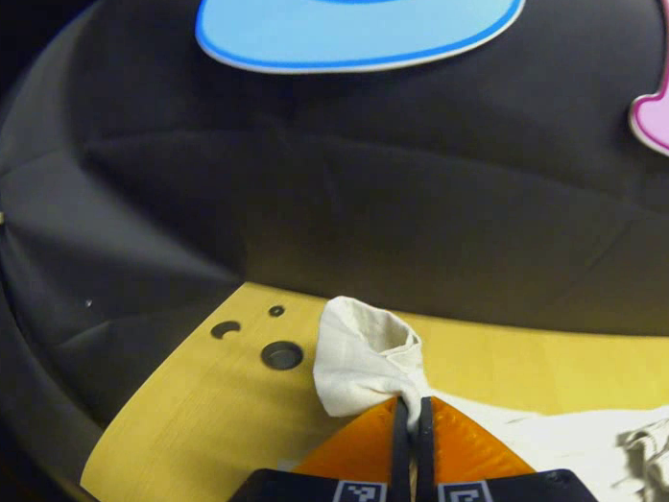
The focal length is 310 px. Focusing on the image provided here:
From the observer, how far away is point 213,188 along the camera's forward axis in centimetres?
33.7

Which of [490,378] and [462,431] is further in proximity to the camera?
[490,378]

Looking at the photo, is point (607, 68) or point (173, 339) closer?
point (607, 68)

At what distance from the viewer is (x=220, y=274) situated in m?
0.472

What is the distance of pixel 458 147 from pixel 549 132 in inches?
3.04

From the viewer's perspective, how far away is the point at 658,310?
231 mm

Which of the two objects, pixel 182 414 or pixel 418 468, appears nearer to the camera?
pixel 418 468

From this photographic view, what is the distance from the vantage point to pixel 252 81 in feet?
0.759

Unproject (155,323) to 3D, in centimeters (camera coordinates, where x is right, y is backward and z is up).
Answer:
(-33.9, -48.4, -14.0)

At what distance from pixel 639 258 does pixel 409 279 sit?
0.275 meters

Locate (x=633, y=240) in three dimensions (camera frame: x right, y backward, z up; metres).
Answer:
(0.296, -0.199, 0.018)

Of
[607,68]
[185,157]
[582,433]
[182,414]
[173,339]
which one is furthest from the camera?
[173,339]

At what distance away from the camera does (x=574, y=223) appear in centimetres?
21.9

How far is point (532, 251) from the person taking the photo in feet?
0.844

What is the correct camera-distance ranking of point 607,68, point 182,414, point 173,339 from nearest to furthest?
point 607,68 → point 182,414 → point 173,339

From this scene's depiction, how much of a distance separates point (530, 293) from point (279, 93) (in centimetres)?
35.5

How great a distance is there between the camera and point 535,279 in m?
0.281

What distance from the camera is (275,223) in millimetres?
347

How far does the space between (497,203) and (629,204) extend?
0.445 ft

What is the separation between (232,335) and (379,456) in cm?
34.7

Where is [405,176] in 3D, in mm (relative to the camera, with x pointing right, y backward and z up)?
(59, -253, 74)

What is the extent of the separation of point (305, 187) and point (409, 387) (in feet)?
0.752

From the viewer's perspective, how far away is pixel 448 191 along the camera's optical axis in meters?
0.249
